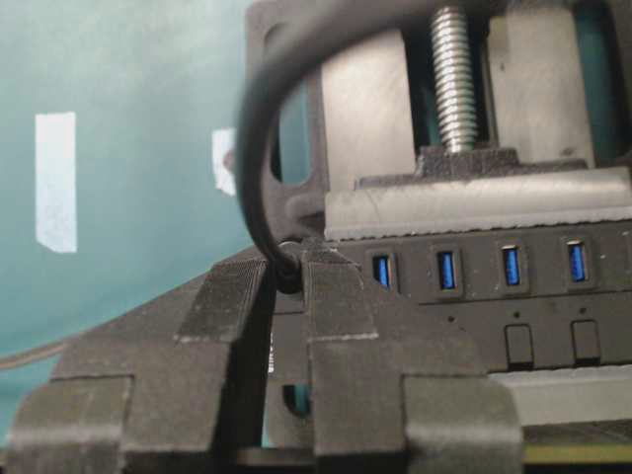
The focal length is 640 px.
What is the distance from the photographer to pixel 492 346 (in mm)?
202

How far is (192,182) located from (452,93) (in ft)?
0.375

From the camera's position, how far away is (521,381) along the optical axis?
0.655 feet

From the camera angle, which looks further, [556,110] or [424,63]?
[424,63]

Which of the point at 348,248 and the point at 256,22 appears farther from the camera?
the point at 256,22

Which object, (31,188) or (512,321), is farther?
(31,188)

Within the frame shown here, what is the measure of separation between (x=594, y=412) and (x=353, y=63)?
0.147m

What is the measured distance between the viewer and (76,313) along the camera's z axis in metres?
0.269

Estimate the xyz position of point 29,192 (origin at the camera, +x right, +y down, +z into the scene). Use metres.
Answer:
(-0.123, -0.023, 0.278)

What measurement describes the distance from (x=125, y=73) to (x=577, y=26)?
19.4 centimetres

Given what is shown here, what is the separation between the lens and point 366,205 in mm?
212

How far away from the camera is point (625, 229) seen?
0.669 ft

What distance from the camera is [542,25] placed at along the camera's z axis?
0.242m

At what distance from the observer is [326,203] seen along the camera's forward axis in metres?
0.214

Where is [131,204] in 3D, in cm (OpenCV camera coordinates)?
(-7.7, -1.7, 27.4)

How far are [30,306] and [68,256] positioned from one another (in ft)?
0.087

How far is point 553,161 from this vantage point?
215 mm
